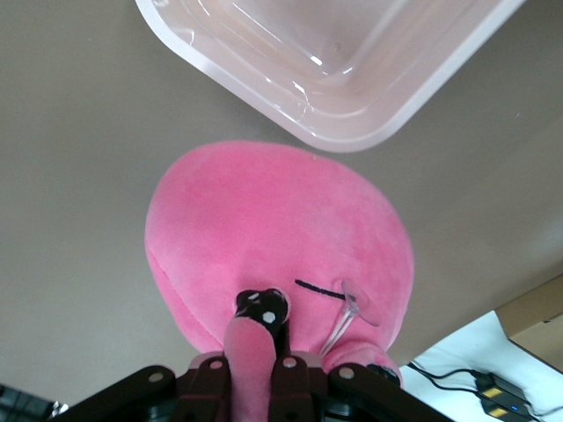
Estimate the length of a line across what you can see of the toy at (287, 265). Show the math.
Actual size ~ 15.9 cm
Edge pixels: (167, 305), (403, 227)
Size in pixels = sqrt((403 - 167)**2 + (305 - 227)**2) = 249 px
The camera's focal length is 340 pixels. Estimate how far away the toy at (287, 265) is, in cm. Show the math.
Depth = focal length * actual size / size in pixels = 340 * 15.9 / 249 = 21.7 cm
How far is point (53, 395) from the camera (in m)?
0.880
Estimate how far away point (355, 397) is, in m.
0.099
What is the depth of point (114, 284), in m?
0.623
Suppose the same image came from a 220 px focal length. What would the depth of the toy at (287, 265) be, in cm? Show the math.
Depth = focal length * actual size / size in pixels = 220 * 15.9 / 249 = 14.0 cm
